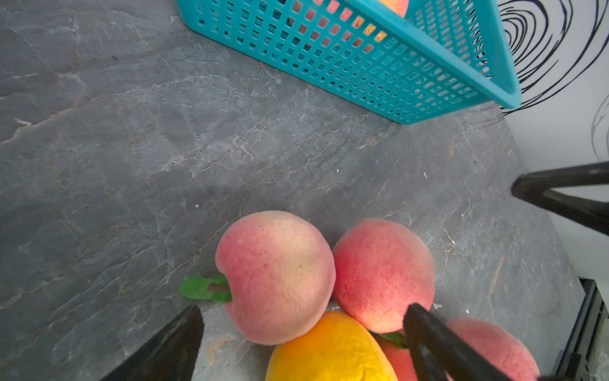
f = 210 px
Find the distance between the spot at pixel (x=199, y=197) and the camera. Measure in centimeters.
16.3 cm

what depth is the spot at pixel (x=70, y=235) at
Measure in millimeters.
127 mm

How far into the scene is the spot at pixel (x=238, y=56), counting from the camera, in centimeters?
20.7 cm

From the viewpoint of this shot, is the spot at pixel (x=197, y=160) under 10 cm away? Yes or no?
no

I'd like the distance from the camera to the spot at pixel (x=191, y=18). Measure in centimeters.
17.6 cm

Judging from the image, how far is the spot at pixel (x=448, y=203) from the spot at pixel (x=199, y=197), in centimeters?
31.4 cm

